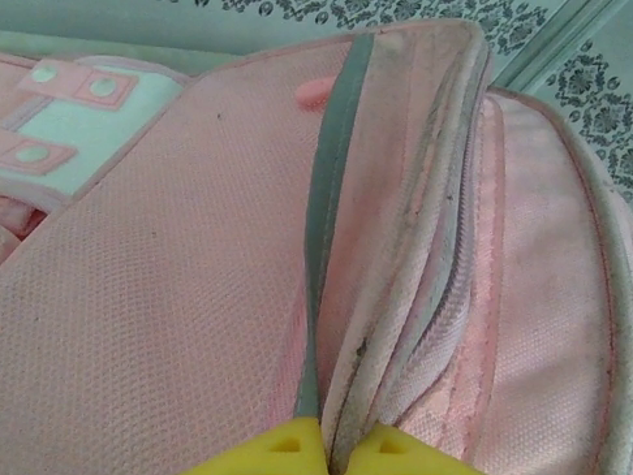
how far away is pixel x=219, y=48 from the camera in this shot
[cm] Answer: 49.1 centimetres
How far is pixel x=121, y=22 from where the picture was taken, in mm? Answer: 435 millimetres
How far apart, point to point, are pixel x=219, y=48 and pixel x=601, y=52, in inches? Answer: 17.3 inches
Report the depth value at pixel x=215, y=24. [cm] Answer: 46.9 centimetres
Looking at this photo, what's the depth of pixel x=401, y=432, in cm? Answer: 8.3 centimetres
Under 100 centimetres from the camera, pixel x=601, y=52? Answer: Yes
